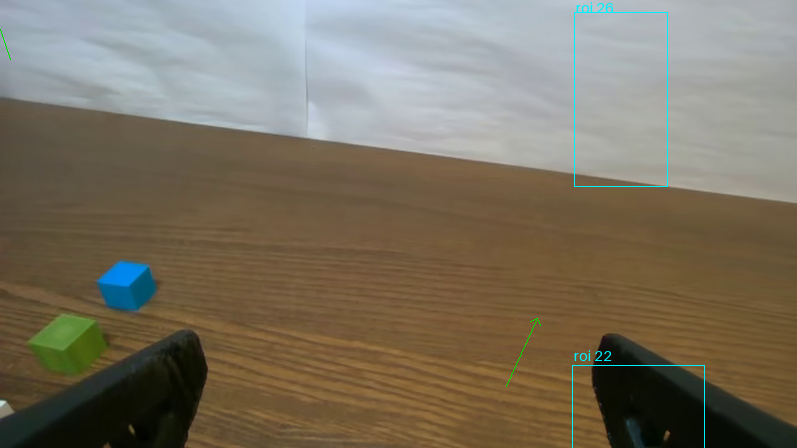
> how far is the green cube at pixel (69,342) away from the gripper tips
26.6cm
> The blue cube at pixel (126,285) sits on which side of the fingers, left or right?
left
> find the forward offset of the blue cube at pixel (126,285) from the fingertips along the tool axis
17.6cm
